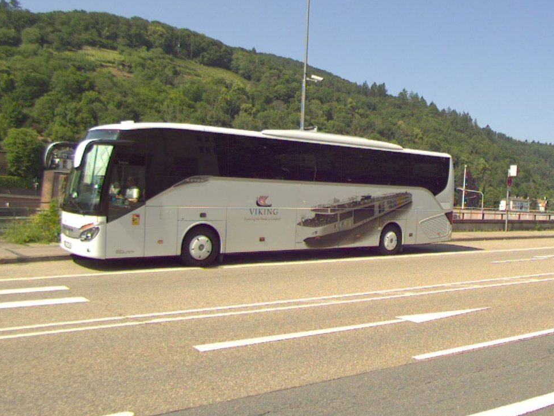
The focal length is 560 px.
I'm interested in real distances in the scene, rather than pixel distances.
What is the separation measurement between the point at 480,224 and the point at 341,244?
1464cm

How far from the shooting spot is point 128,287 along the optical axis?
1020 cm

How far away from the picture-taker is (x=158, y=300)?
8.84 metres

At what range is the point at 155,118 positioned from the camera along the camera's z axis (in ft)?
45.6

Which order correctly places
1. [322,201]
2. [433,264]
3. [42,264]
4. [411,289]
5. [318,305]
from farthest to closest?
[322,201]
[433,264]
[42,264]
[411,289]
[318,305]

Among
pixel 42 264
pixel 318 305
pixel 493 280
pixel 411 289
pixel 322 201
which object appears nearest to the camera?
pixel 318 305

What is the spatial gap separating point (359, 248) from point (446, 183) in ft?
14.1

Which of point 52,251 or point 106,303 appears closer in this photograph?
point 106,303

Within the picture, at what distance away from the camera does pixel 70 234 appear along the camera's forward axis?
539 inches

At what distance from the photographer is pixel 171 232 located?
1421cm

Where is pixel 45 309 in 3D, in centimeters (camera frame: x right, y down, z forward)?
(-314, 133, 814)

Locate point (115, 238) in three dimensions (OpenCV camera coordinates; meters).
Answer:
(-3.67, 0.67, 13.48)

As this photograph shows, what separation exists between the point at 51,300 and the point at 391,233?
12123 mm

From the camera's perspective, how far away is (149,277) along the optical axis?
11.4 meters

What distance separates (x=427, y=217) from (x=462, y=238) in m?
5.10

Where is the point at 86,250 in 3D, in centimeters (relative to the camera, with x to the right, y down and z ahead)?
(-424, 91, 1325)

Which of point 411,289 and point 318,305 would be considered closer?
point 318,305

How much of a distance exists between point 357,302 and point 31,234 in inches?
466

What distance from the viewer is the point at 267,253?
16489mm

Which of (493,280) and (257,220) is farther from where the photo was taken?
(257,220)

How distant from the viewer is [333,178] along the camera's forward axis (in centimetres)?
1690

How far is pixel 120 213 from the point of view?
13486 millimetres

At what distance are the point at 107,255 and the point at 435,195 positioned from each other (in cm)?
1118
